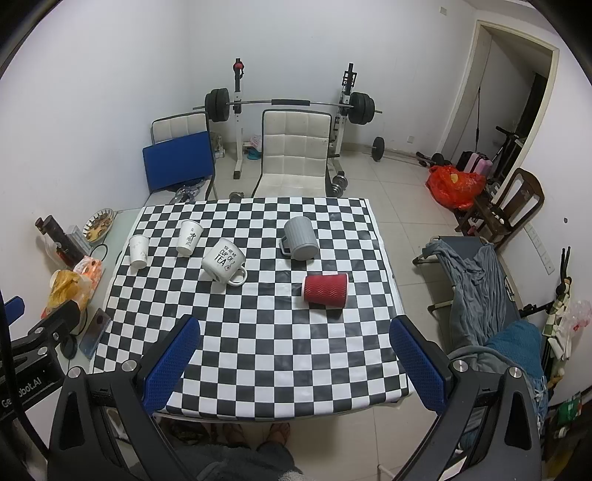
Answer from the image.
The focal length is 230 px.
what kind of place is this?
It looks like a room in a home, with a barbell rack by the back wall.
Tell me by how much the blanket at 477,281 is farther from the camera than the grey ribbed mug at 300,238. I need it in centimetres. Number only.
58.8
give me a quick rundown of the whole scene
Several cups and mugs sit on a black and white checkered surface, with two gripper arms with blue pads in the foreground. Behind it are white chairs and a barbell on a rack. The right side of the room is cluttered with a red bag, a wooden chair and some draped fabric.
What distance separates the checkered table at 281,355 from the camera? I need it in centimetres. Number only.
48.2
From this vantage point, how far off is the red ribbed paper cup at 326,291? I need it in centimetres. Number only.
51.8
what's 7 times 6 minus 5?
It's 37.
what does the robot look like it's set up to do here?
It looks set up to pick up or rearrange cups and mugs.
